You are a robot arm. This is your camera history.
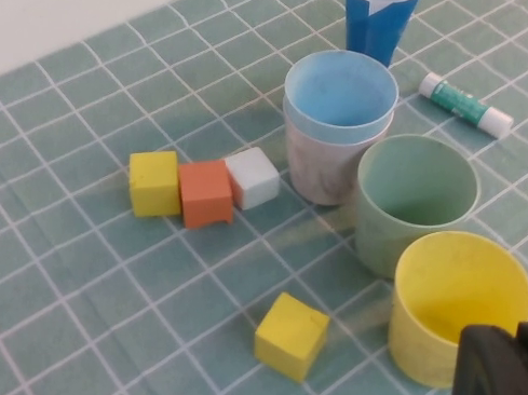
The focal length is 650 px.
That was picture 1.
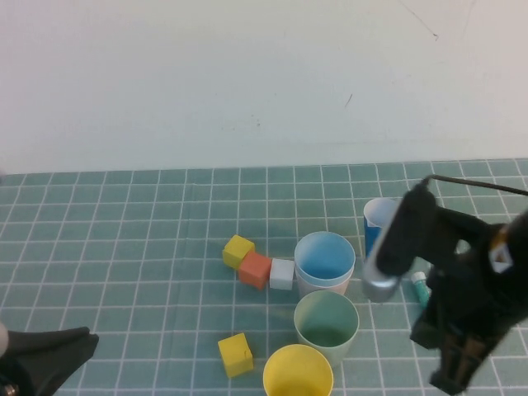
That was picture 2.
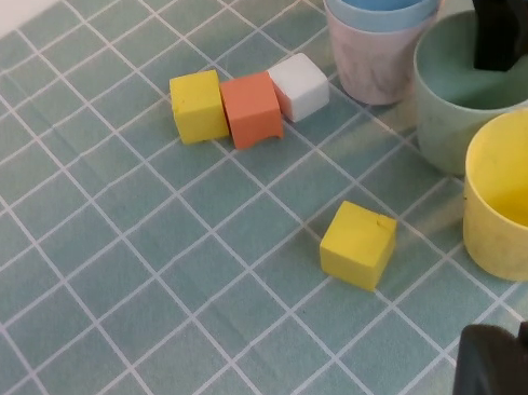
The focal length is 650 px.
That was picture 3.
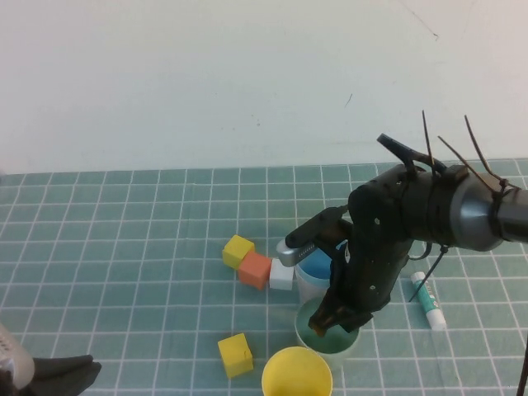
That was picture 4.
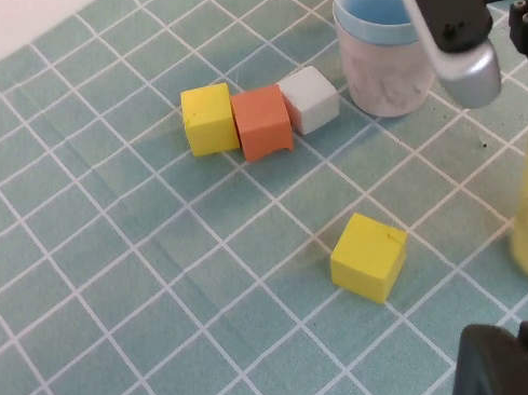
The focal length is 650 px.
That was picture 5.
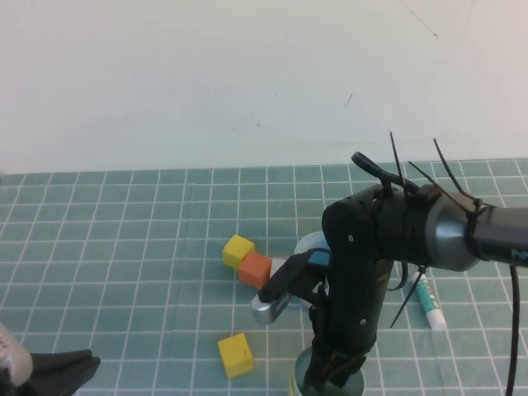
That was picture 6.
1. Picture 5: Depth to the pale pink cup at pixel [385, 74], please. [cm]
43.0 cm
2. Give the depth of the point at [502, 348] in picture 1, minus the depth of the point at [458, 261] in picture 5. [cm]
-31.2 cm
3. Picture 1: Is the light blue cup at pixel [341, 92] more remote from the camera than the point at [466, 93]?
No
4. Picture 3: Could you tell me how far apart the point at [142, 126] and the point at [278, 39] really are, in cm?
13.2 cm
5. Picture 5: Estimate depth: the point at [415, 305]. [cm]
40.2 cm
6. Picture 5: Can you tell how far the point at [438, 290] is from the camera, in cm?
40.5 cm
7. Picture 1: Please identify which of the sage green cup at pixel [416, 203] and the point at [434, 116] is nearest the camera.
The sage green cup at pixel [416, 203]
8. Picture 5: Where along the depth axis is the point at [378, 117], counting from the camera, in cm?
48.5 cm
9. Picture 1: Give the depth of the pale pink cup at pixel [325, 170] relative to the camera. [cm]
46.3 cm
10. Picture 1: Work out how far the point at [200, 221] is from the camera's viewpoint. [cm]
48.9 cm
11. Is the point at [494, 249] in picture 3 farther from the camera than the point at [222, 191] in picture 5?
No
